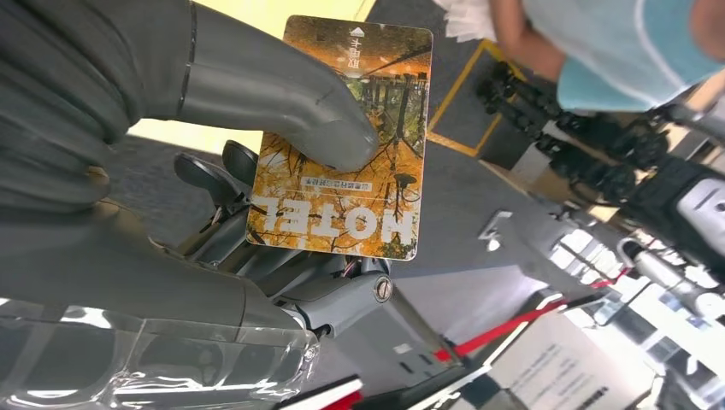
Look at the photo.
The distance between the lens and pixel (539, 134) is 185.3 centimetres.
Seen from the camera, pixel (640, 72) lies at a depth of 59.0 centimetres.
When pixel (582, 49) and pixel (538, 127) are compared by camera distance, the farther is pixel (538, 127).
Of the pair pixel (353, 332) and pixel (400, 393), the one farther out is pixel (353, 332).
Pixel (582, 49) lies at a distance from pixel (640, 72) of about 9.7 centimetres.
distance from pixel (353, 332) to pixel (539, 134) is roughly 139.3 centimetres
